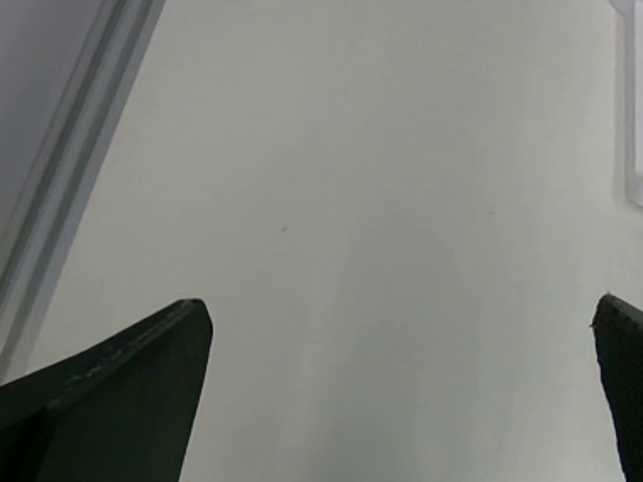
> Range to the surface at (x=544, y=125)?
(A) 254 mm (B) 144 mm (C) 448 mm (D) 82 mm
C
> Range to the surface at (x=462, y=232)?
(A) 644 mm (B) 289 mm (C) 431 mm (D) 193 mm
C
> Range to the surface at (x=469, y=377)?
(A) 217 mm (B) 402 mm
B
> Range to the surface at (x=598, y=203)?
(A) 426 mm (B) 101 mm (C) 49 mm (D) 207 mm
A
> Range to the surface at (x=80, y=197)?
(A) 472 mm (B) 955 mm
A
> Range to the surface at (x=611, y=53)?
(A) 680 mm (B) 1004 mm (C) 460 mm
C
